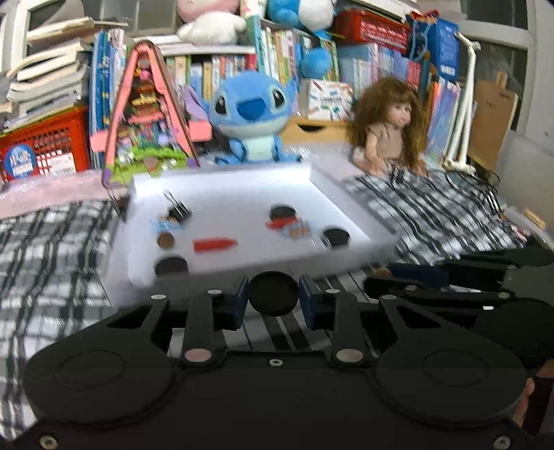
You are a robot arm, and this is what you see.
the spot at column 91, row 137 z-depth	37cm
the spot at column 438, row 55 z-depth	56cm
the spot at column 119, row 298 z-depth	18cm
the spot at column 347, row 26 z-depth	54cm
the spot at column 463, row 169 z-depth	65cm
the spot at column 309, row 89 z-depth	54cm
